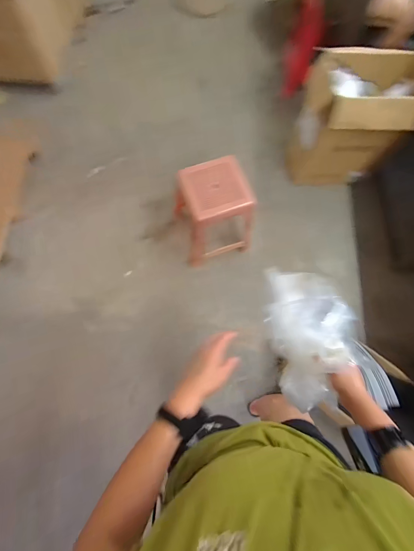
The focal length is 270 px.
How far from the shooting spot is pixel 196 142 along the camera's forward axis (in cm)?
170.4

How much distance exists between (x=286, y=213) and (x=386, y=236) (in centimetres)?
58.9

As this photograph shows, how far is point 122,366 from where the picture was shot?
1.52 m

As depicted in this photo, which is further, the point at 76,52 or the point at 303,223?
the point at 76,52

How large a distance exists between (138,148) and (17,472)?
72.11 inches

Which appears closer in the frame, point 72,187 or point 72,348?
point 72,348

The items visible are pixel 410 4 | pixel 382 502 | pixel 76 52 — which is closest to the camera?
pixel 382 502

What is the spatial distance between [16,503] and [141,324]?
3.110 ft

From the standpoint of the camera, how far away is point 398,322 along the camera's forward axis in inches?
51.42

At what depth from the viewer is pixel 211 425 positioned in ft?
2.10

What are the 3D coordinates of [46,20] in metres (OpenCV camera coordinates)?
(-0.935, -1.488, 1.608)

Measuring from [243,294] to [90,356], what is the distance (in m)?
0.96

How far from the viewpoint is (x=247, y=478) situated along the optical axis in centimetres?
28.2

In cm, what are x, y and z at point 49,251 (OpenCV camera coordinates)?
(-85.6, -12.9, 147.1)

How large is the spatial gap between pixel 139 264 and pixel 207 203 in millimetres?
629

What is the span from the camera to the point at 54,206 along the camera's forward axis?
4.976 ft

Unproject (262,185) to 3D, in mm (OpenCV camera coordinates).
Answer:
(319, -523, 1554)

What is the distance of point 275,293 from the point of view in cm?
67.8

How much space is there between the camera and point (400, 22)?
1298mm

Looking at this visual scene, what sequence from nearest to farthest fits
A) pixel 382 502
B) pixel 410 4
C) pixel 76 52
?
pixel 382 502 → pixel 410 4 → pixel 76 52

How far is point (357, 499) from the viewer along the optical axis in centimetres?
24.3

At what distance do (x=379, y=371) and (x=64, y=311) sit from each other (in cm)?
154.8

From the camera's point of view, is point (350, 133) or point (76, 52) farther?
point (76, 52)
